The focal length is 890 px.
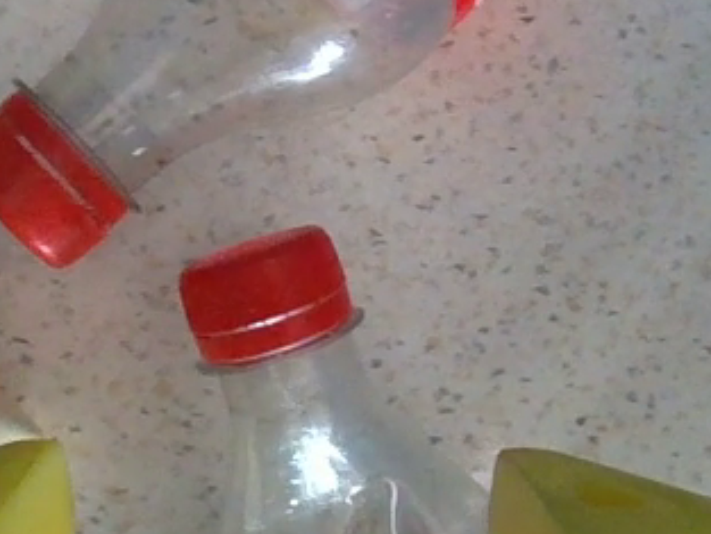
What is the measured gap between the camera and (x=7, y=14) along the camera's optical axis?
0.580 feet

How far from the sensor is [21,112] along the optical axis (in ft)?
0.455

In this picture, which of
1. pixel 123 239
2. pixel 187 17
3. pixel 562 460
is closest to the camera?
pixel 562 460

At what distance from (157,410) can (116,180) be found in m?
0.063

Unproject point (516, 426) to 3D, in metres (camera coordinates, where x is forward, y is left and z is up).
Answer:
(0.216, -0.037, -0.036)

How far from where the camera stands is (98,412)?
188 millimetres

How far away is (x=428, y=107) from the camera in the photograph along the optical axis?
206 mm

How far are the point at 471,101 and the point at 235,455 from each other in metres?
0.097

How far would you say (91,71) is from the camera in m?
0.153

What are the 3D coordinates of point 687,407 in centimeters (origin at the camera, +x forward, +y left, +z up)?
(22.9, -8.0, -3.4)

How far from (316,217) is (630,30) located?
0.092 metres

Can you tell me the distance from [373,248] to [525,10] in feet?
0.225

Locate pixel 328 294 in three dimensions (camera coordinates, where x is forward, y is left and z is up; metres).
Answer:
(0.161, 0.005, -0.005)

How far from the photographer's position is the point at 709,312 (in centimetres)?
23.0

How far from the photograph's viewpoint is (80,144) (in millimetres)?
144

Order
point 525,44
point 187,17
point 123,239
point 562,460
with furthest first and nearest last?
1. point 525,44
2. point 123,239
3. point 187,17
4. point 562,460

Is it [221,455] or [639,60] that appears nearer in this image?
[221,455]

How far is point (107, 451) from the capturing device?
7.43 inches

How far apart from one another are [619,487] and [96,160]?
0.098m

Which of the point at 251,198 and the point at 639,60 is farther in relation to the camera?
the point at 639,60

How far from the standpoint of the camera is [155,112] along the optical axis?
0.491 ft

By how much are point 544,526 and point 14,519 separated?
1.80 inches

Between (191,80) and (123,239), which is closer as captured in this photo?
(191,80)
